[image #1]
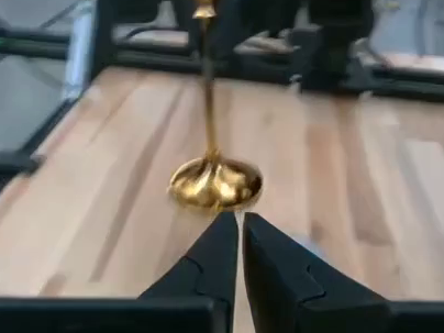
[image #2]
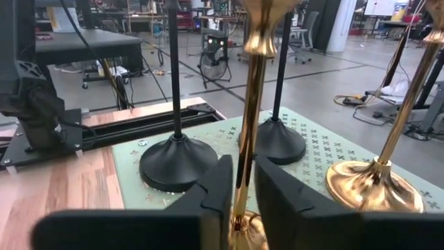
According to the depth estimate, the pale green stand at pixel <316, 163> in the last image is 20.6 centimetres from the camera.
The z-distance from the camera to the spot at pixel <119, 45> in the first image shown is 59.3 centimetres.
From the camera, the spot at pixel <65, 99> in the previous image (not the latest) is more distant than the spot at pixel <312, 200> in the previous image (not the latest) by 11.9 centimetres.
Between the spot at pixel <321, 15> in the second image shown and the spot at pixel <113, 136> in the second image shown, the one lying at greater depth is the spot at pixel <321, 15> in the second image shown.
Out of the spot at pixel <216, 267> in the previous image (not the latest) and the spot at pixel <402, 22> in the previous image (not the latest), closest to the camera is the spot at pixel <216, 267> in the previous image (not the latest).
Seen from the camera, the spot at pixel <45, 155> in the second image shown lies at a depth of 42.5 centimetres.
